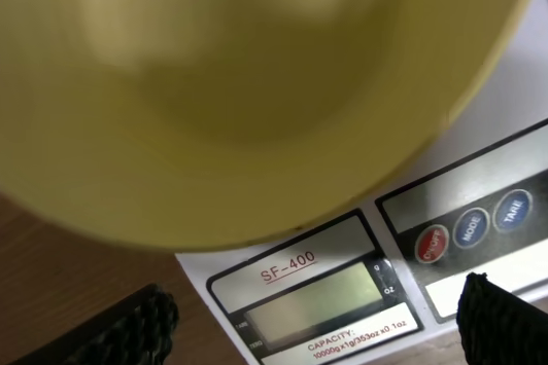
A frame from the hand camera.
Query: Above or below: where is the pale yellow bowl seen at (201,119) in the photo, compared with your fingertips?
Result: Above.
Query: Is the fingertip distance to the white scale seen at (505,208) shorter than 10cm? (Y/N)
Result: Y
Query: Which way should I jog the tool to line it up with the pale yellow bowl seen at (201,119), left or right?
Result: Left!
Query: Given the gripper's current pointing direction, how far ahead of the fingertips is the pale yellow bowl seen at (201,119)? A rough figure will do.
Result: About 0.03m.
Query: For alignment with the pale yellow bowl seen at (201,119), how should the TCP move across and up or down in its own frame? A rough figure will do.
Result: Left 0.03m and up 0.04m.
